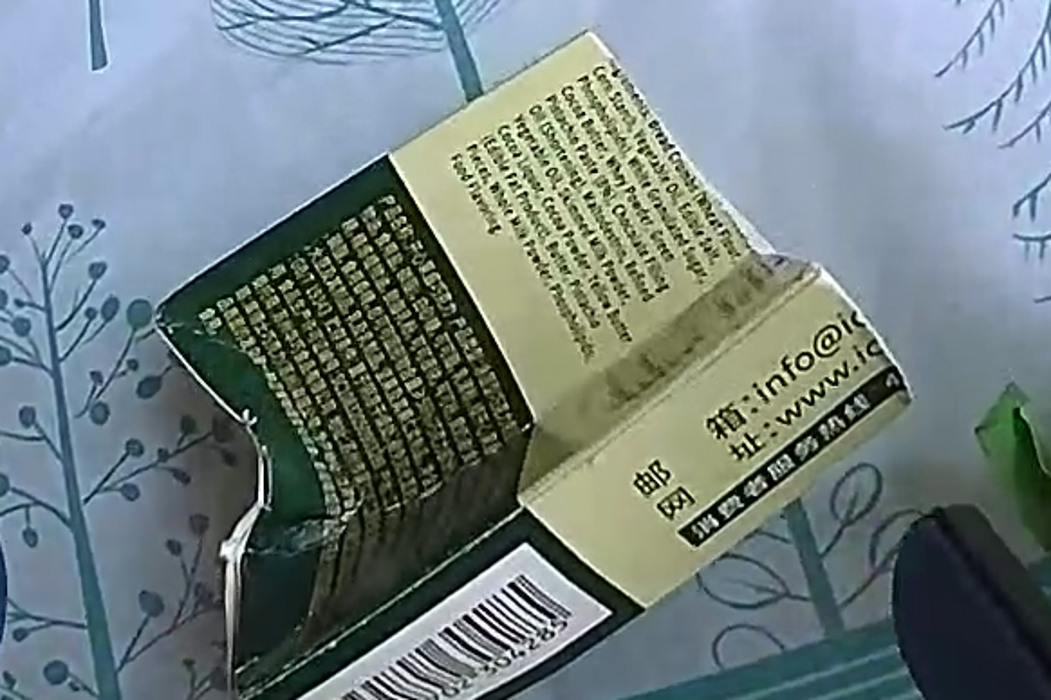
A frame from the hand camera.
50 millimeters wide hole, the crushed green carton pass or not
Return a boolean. False
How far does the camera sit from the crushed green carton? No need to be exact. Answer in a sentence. The distance between the lens and the crushed green carton is 167 millimeters.
